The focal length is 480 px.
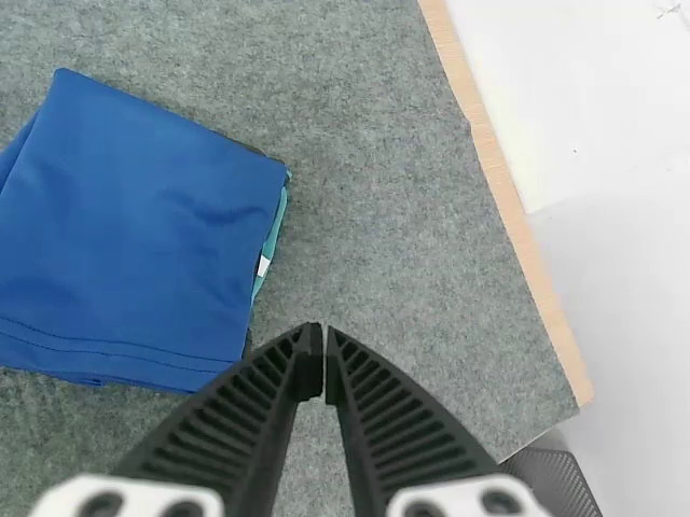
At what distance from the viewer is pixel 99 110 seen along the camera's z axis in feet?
0.941

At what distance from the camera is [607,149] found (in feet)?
1.373

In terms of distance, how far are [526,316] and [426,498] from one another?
42.2 cm

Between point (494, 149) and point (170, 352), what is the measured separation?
14.66 inches

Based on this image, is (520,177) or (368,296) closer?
(368,296)

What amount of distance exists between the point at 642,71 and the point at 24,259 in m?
0.441

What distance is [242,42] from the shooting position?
0.394 meters

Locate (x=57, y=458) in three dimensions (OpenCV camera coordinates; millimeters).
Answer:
(-171, 114, 278)

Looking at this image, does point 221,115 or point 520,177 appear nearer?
point 221,115

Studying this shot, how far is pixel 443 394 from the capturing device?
40.6cm

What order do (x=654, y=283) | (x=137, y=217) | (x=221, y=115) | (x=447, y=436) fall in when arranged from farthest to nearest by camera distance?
(x=654, y=283)
(x=221, y=115)
(x=137, y=217)
(x=447, y=436)

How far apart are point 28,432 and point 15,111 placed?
0.650ft

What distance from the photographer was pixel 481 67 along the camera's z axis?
0.497 m

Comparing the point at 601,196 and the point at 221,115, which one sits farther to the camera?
the point at 601,196

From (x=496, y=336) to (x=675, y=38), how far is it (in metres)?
0.272

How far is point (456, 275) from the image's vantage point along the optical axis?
439 millimetres

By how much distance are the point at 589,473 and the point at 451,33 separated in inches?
30.77

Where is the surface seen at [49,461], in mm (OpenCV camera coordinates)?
(-174, 115, 276)

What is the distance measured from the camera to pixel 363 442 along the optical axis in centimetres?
9.1

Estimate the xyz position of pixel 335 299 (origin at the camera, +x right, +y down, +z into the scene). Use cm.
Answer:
(-1.6, 3.2, 38.1)

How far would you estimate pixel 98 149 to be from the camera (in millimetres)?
280

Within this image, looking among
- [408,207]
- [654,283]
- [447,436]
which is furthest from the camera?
[654,283]

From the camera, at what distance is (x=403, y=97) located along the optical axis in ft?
1.503
